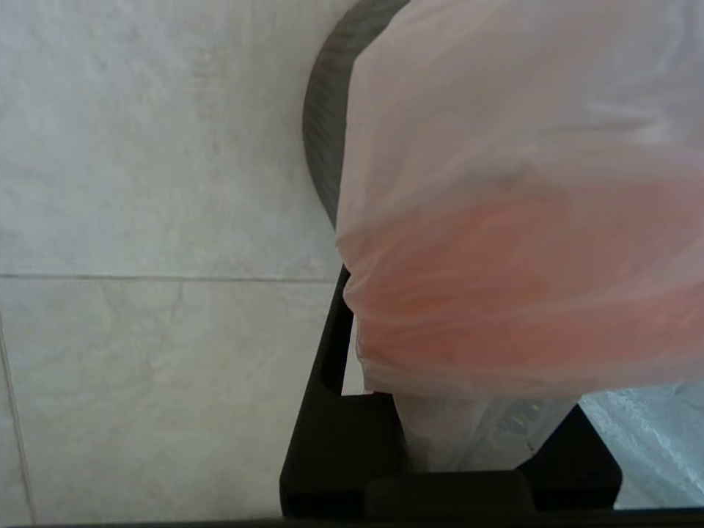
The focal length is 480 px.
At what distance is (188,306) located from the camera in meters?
0.355

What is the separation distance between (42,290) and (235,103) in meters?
0.180

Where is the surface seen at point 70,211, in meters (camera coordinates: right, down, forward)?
(-0.179, -0.033, 0.307)

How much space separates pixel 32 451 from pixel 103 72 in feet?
0.964

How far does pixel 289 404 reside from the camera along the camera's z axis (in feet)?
1.386

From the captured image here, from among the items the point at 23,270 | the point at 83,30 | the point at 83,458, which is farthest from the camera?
the point at 83,458

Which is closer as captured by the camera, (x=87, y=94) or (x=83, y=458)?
(x=87, y=94)

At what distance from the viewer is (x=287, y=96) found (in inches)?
12.22

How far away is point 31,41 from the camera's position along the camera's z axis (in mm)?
266

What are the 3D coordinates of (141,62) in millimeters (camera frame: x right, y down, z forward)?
(-123, -118, 283)

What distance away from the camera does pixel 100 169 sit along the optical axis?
0.301 m

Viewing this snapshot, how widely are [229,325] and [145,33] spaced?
205 millimetres

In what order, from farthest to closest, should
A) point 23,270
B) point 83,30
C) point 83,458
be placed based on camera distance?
1. point 83,458
2. point 23,270
3. point 83,30

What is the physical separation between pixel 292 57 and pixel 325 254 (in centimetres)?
14.1

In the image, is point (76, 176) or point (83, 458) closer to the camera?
point (76, 176)

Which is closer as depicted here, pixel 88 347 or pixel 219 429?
pixel 88 347

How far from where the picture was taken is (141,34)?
27.7 centimetres

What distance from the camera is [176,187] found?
31.8 cm

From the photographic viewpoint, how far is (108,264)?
328mm

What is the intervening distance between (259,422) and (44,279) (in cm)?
20.5

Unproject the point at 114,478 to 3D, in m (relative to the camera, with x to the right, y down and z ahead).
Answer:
(-0.201, 0.182, 0.405)

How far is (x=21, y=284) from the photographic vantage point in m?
0.318

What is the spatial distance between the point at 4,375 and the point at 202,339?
0.136 metres
